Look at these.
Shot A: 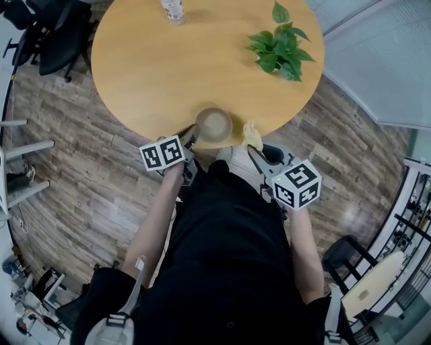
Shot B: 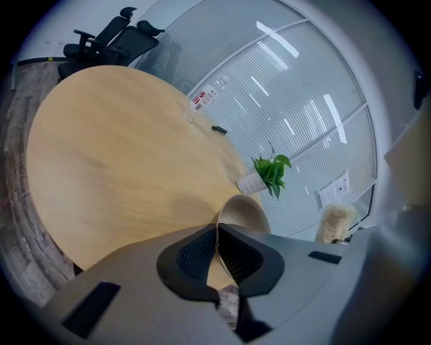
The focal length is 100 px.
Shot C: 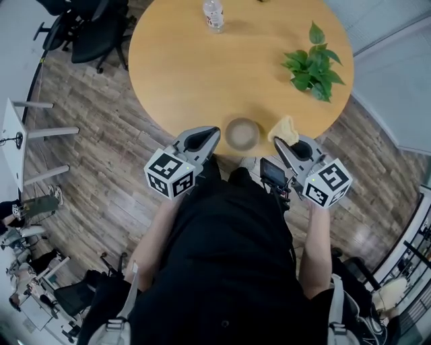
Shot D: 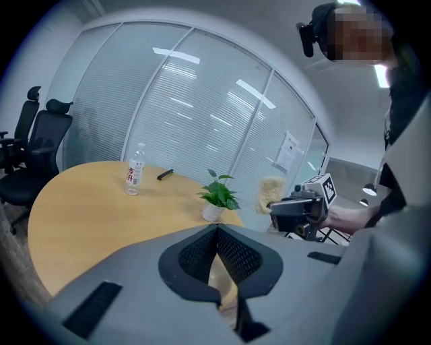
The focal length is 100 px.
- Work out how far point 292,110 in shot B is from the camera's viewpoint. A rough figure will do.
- 689 mm
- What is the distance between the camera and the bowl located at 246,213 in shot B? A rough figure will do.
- 165 mm
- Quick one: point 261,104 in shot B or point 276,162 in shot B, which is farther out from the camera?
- point 261,104 in shot B
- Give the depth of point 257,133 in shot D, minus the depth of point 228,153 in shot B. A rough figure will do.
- 484 mm
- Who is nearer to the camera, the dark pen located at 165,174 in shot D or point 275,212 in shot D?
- point 275,212 in shot D
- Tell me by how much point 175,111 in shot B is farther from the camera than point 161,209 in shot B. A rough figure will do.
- 220 mm
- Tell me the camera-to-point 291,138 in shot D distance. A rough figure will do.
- 1166 mm
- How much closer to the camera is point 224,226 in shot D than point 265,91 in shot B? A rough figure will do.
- 594 mm
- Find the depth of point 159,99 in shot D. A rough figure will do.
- 768 mm
